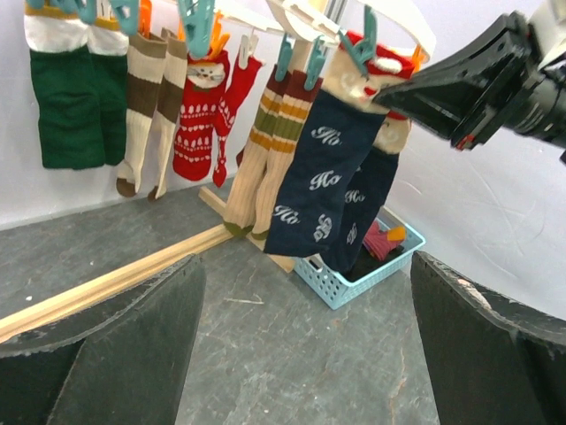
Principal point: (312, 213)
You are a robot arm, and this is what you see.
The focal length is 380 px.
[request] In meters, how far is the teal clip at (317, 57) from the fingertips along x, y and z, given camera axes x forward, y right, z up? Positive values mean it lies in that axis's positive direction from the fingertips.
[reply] (0.368, 0.010, 0.229)
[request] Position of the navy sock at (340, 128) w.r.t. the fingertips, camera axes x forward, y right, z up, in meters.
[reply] (0.228, 0.030, 0.102)
